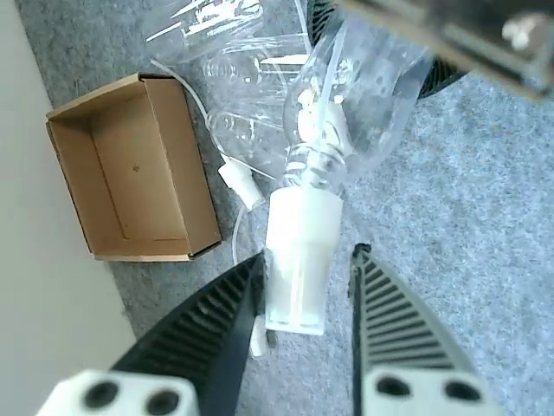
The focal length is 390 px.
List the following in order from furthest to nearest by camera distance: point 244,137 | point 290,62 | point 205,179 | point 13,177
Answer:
point 13,177 > point 205,179 > point 244,137 > point 290,62

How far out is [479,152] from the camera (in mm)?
224

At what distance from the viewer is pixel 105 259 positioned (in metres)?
0.410

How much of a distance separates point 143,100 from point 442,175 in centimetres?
27.0

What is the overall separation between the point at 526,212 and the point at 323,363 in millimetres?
208

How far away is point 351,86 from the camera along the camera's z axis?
131mm

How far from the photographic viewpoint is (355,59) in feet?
0.432

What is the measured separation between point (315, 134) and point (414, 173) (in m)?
0.141

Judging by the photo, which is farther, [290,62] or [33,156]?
[33,156]

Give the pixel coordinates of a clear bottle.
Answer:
(355, 96)

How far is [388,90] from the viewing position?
0.138m

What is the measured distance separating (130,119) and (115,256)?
0.454 ft

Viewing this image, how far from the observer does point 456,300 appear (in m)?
0.258

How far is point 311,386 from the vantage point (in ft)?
1.187

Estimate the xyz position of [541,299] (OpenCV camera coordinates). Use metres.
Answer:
(0.155, 0.053, 0.229)

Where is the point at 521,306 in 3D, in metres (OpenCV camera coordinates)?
(0.148, 0.059, 0.236)

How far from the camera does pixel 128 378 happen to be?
7.8 cm

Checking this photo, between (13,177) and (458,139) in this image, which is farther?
(13,177)
